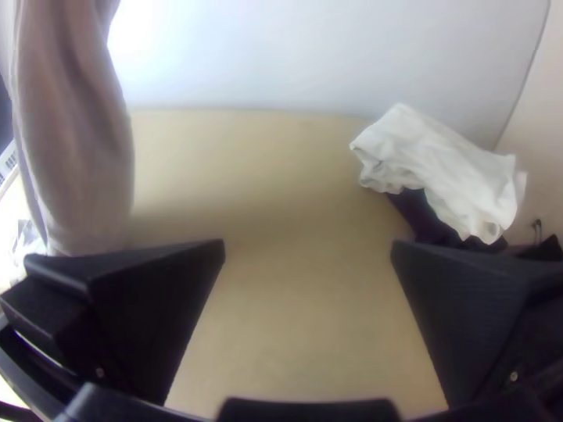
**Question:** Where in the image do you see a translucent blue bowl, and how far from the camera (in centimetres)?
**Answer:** I can't spot any translucent blue bowl.

**Question:** If I drew a straight line from the white cloth at pixel <442, 167> to the spot at pixel <357, 327>, how long would it be? Tell me briefly.
**Answer:** Estimated: 23.4 cm.

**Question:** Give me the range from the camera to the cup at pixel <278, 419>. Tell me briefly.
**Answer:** I can't see the cup here.

